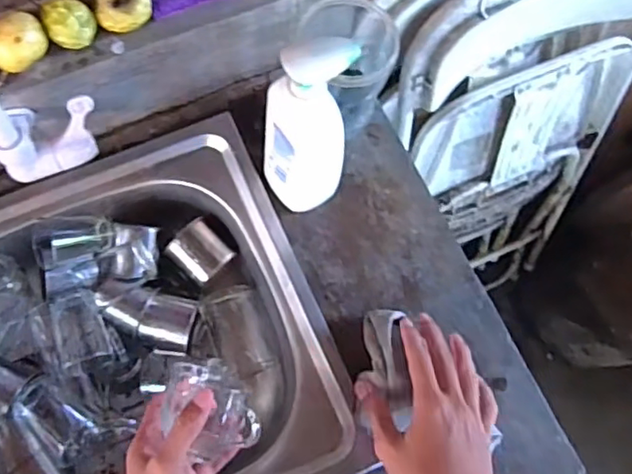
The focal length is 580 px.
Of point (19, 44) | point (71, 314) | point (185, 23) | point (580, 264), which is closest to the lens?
point (19, 44)

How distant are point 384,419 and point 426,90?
1.373ft

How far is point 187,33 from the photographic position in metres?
0.58

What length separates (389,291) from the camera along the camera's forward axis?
642 millimetres

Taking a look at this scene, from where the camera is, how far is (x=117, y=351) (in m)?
0.64

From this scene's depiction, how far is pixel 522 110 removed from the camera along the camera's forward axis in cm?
89.3

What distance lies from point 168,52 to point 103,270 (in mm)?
266

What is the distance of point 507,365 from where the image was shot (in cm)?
62.8

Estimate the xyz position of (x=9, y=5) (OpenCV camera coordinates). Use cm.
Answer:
(-31.4, -23.7, 53.9)

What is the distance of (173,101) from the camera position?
2.192ft

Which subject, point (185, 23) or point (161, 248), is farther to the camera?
point (161, 248)

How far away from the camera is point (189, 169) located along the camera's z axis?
65.9 centimetres

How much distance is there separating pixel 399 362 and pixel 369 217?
170mm

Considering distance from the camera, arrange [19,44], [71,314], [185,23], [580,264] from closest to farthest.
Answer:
[19,44] → [185,23] → [71,314] → [580,264]

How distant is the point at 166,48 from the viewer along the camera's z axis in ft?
1.89

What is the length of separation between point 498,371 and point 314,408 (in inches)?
7.38

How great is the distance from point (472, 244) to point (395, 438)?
1.04 meters

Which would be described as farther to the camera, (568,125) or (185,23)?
(568,125)

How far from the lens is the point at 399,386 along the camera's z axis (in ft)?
1.83

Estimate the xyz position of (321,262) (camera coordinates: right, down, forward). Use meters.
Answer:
(0.002, 0.025, 0.641)

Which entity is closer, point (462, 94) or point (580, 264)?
point (462, 94)

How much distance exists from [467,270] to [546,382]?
1043 mm

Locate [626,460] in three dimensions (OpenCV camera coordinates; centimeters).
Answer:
(68.4, 49.3, 149.4)
